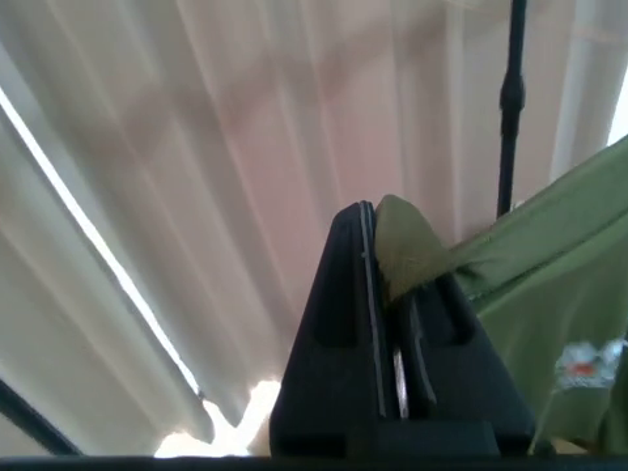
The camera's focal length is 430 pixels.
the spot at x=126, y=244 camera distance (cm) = 75.8
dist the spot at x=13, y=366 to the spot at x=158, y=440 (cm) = 43.9
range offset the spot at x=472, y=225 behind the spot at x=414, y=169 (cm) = 20.1
